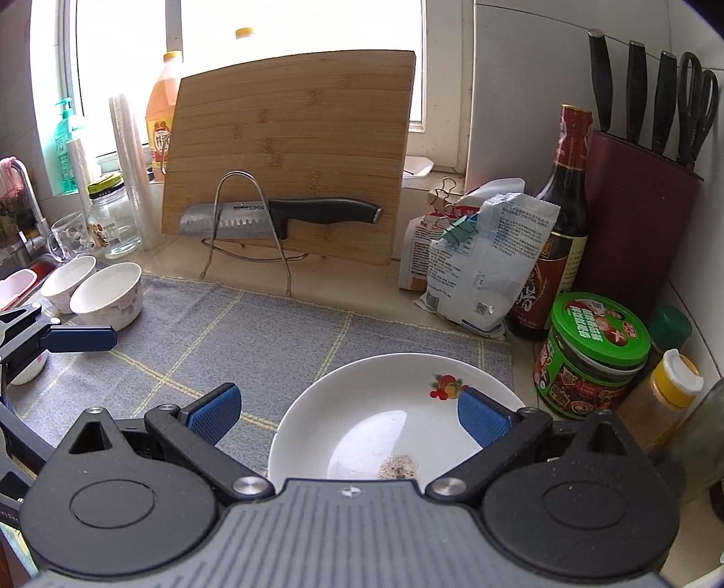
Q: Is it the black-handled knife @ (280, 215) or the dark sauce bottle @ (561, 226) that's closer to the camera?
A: The dark sauce bottle
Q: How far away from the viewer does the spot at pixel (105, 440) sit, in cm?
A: Roughly 6.4 centimetres
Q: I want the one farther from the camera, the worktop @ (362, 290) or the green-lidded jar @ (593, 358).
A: The worktop
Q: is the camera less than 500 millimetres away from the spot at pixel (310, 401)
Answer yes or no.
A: Yes
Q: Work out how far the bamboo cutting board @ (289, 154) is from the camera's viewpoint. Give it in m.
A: Roughly 0.357 metres
